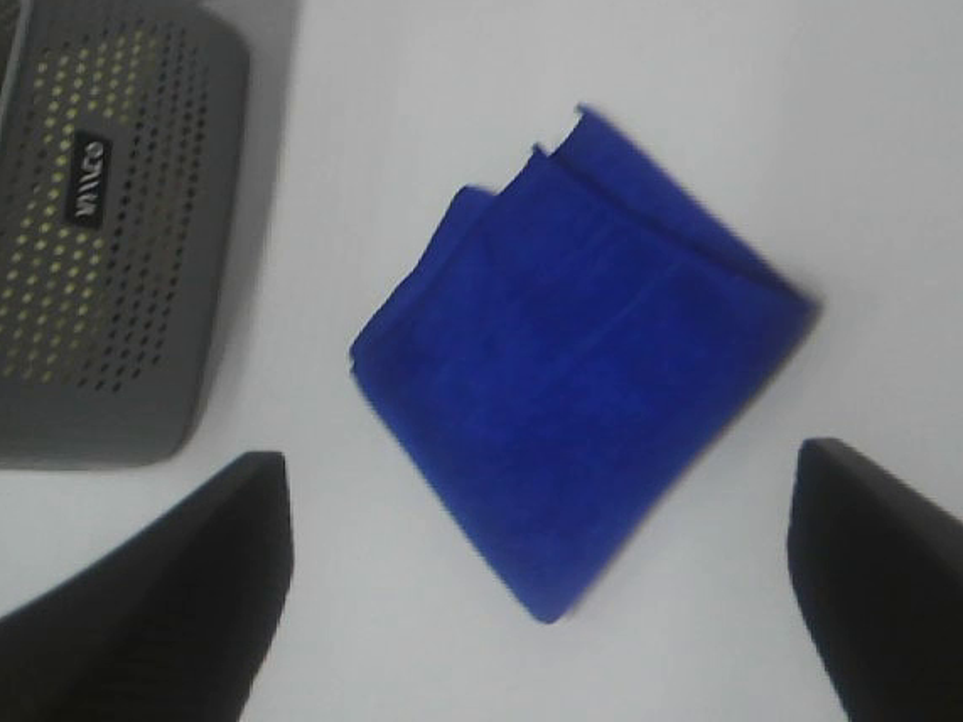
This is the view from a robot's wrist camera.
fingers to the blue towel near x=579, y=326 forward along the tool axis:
0.247 m
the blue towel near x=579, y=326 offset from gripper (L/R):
right by 0.026 m
